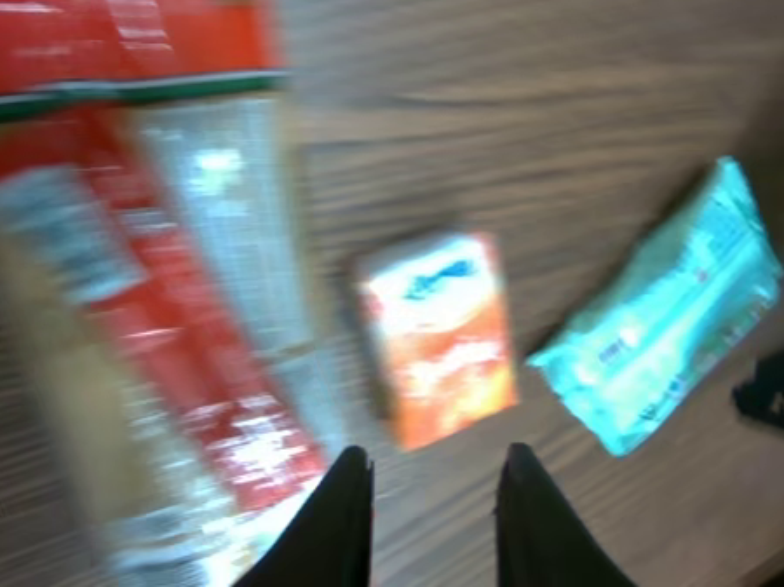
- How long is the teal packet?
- 12.6 cm.
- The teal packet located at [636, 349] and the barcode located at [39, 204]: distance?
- 22.9 cm.
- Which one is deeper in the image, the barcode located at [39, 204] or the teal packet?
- The teal packet.
